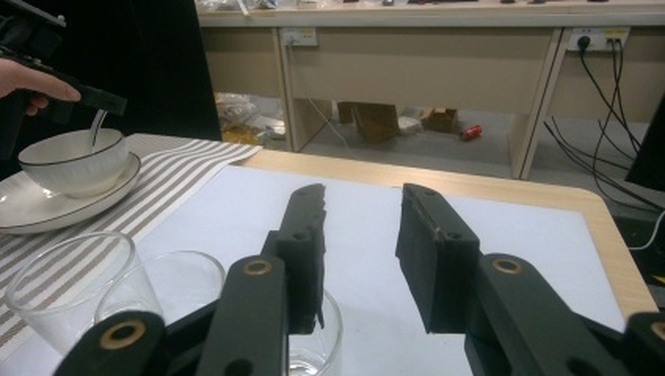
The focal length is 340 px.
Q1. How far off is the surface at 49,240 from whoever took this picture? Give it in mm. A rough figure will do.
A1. 386 millimetres.

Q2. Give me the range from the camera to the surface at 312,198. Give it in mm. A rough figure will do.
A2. 97 millimetres.

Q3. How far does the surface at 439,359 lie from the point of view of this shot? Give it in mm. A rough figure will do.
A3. 244 millimetres.

